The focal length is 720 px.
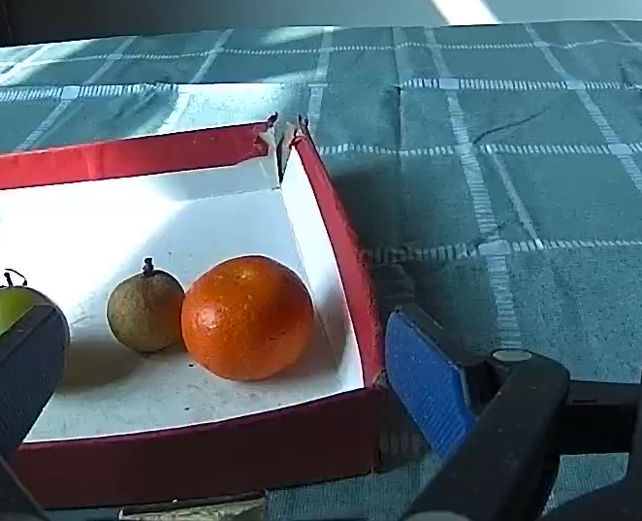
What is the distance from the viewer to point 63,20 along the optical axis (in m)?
1.288

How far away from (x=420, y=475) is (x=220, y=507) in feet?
0.191

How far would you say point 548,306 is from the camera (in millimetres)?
270

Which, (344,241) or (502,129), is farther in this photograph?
(502,129)

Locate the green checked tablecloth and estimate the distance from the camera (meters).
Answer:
(623, 198), 0.340 meters

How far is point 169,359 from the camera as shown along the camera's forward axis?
0.256 metres

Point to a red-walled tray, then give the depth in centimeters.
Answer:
(2, 174), 33.0 centimeters

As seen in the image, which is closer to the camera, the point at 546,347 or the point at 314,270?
the point at 546,347

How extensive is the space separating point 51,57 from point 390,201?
1.316ft

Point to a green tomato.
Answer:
[14, 311]

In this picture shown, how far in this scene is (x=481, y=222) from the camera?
32.6 cm

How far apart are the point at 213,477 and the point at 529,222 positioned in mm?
196

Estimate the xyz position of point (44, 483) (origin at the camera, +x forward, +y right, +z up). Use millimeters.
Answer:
(182, -73, -63)

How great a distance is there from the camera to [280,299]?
0.234 metres

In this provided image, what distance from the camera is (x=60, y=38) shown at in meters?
1.305

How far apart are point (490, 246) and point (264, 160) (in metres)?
0.119

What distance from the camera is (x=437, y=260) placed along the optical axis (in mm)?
304

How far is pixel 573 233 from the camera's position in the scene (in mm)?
312

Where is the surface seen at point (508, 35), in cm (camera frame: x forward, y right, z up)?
(58.9, 16.5, 18.8)

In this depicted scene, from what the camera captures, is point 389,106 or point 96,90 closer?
point 389,106
